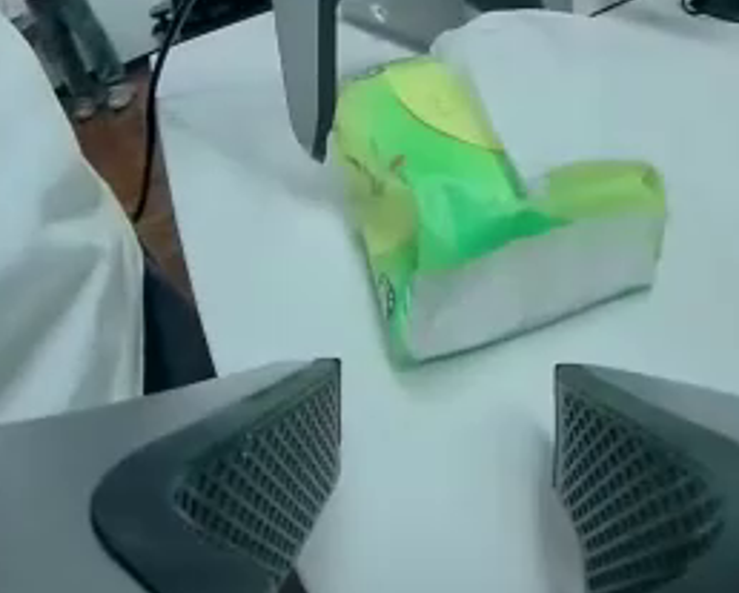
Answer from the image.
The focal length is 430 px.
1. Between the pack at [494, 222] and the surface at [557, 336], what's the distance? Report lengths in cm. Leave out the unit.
5.9
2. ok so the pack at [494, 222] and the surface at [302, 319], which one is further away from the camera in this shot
surface at [302, 319]
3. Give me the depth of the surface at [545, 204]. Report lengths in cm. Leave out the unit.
11.3
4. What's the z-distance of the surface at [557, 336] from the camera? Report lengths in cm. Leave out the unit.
14.8
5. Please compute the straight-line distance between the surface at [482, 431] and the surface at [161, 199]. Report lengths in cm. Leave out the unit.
186.8
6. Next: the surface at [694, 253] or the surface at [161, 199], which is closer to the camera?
surface at [694, 253]
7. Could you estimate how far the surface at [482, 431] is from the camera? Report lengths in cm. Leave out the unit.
13.8
